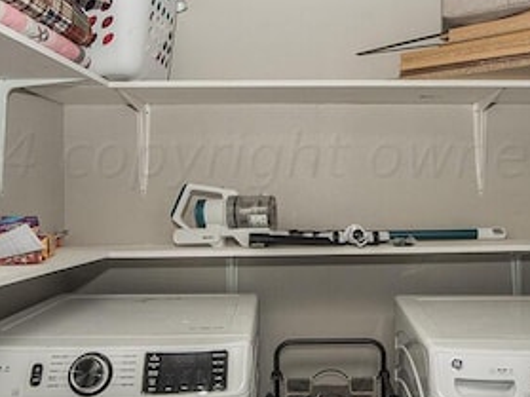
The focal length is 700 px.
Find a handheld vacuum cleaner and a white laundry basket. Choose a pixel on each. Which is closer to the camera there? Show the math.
Handheld vacuum cleaner: pixel (263, 223), depth ≈ 240.6 cm
White laundry basket: pixel (133, 18), depth ≈ 215.6 cm
Compare the depths: 215.6 < 240.6
Closer to the camera: white laundry basket
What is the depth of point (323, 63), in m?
2.67
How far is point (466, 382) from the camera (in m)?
1.75
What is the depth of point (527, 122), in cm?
268.0
